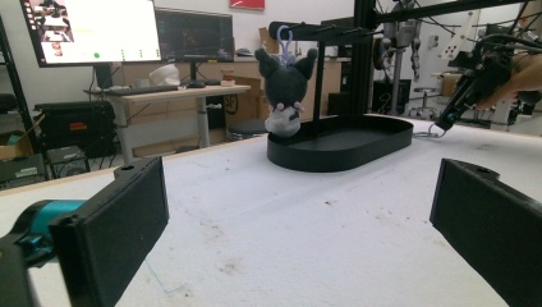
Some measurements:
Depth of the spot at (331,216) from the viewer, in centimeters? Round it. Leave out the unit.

26

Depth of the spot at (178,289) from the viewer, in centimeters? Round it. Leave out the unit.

18

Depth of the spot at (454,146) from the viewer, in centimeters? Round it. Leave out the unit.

48

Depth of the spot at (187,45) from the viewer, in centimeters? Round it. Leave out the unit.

184

